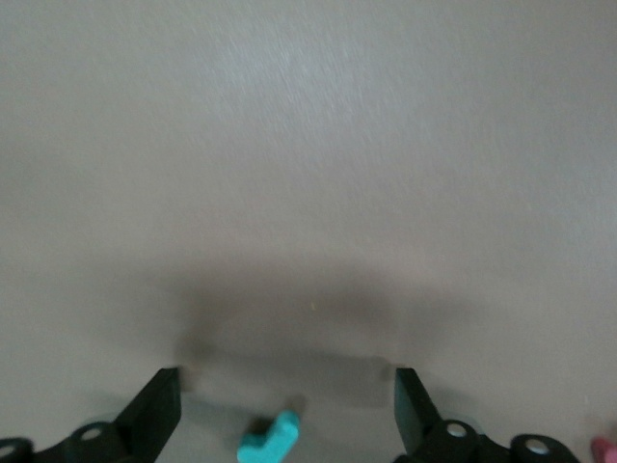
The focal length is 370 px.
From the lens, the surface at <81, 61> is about 5.3 in away.
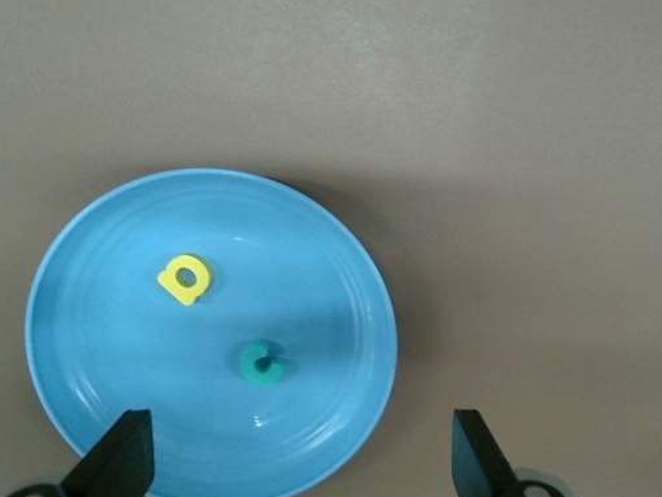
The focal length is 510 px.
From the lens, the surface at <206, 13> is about 10.0 in away.
